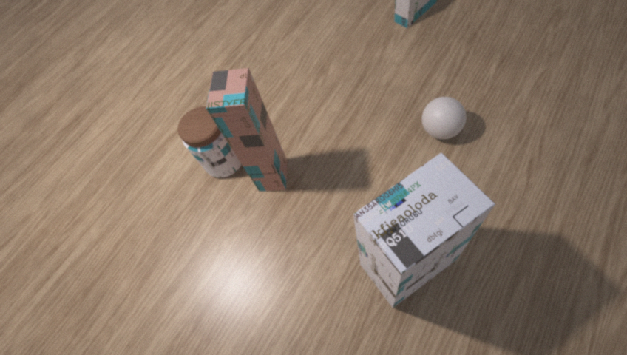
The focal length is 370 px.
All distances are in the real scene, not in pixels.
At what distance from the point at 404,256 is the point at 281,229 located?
9.33 inches

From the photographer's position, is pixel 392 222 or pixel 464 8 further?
pixel 464 8

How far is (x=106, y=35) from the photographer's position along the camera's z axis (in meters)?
0.744

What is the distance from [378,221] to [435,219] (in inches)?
1.79

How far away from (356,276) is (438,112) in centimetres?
23.4

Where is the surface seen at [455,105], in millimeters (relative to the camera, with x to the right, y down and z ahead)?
(183, -93, 481)

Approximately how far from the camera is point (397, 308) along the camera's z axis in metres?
0.430

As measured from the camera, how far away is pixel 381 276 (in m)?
0.372

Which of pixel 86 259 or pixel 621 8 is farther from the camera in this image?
pixel 621 8

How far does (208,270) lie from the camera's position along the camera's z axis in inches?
19.10

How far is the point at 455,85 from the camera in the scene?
563mm

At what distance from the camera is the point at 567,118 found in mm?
510

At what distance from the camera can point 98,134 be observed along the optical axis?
0.623m

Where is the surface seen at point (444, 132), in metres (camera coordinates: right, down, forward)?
(0.172, -0.059, 0.489)

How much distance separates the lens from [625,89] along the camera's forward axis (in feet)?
1.699

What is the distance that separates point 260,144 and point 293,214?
12.6 centimetres

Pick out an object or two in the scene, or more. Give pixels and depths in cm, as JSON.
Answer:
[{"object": "jar", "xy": [207, 143], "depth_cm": 47.0}, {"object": "box", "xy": [248, 127], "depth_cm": 39.0}, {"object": "ball", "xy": [444, 117], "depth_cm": 47.9}]
